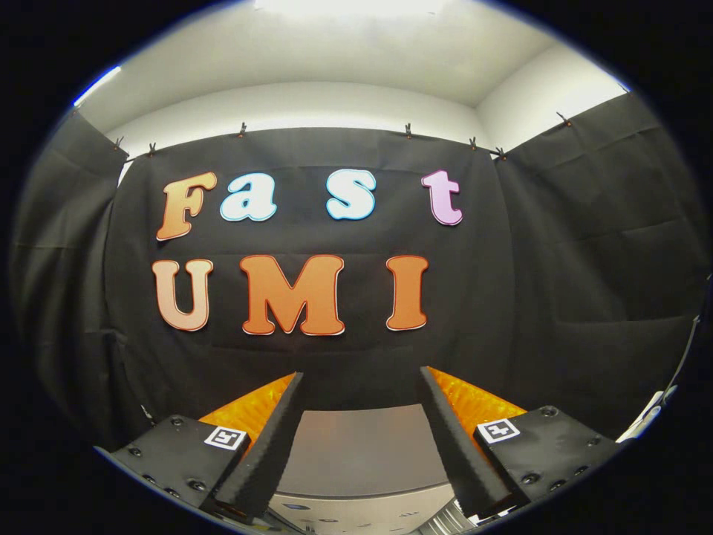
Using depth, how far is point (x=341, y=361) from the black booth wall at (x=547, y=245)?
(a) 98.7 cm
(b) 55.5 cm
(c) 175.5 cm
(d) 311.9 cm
(a) 98.7 cm

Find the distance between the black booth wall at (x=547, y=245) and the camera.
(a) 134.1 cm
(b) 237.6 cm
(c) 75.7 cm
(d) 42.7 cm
(c) 75.7 cm

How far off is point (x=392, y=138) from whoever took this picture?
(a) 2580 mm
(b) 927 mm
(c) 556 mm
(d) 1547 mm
(b) 927 mm

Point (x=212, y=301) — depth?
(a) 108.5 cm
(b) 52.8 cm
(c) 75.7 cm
(c) 75.7 cm

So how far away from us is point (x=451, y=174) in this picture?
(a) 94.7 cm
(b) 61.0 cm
(a) 94.7 cm

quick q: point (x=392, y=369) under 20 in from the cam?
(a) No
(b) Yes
(a) No

